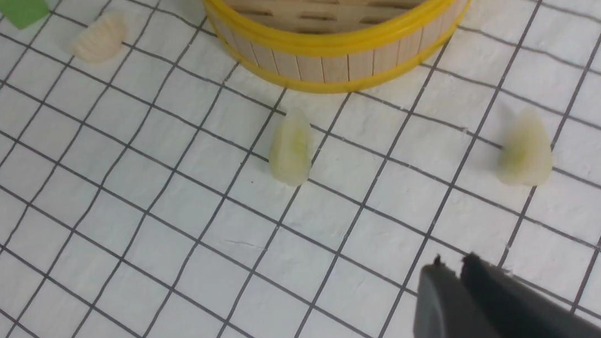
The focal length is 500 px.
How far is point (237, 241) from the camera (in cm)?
37.2
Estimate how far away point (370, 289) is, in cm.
34.3
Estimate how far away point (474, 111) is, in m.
0.366
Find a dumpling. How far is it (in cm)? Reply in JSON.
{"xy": [95, 45], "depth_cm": 43.7}
